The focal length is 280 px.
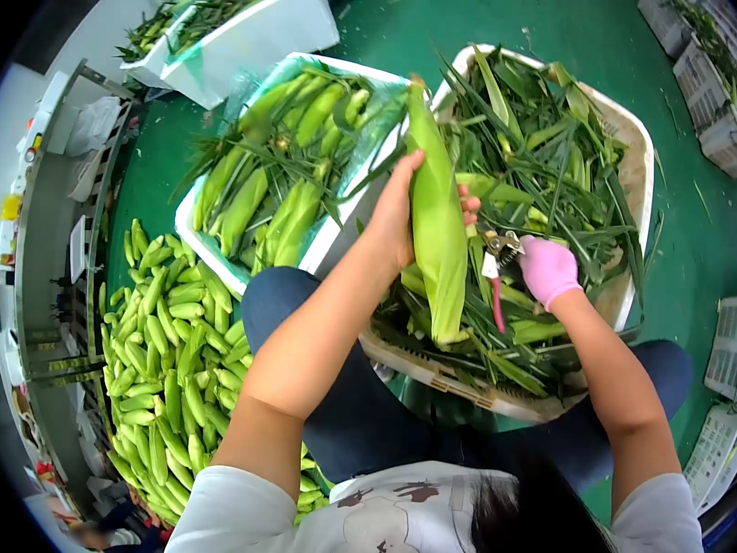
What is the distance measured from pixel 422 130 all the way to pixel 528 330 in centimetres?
36.6

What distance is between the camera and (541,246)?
0.363 metres

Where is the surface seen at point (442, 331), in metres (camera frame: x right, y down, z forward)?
(0.074, 0.056, 0.277)

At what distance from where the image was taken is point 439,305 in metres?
0.282

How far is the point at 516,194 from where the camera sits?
46.4cm

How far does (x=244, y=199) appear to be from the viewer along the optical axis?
59.4 cm

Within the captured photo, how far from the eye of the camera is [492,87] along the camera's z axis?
43.1cm

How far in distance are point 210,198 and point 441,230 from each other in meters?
0.622

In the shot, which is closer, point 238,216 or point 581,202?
point 581,202

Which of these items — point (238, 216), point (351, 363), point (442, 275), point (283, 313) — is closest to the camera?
point (442, 275)

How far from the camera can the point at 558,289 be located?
326 mm

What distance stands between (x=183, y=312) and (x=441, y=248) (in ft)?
3.149

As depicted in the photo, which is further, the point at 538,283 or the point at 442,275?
the point at 538,283

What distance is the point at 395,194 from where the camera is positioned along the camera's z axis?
28.9 cm

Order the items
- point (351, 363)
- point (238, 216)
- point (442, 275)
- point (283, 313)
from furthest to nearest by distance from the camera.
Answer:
point (238, 216)
point (351, 363)
point (283, 313)
point (442, 275)

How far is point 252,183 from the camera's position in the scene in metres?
0.587

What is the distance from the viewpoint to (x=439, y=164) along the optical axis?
28.7 centimetres

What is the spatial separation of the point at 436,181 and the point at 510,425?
1.464ft

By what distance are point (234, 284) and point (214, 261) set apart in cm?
9.4

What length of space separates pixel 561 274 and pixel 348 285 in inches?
11.51

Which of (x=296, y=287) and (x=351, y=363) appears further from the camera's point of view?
(x=351, y=363)

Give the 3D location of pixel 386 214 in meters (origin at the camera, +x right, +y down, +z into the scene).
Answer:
(0.019, -0.065, 0.294)

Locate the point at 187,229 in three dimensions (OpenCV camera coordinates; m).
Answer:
(-0.486, -0.122, 0.637)
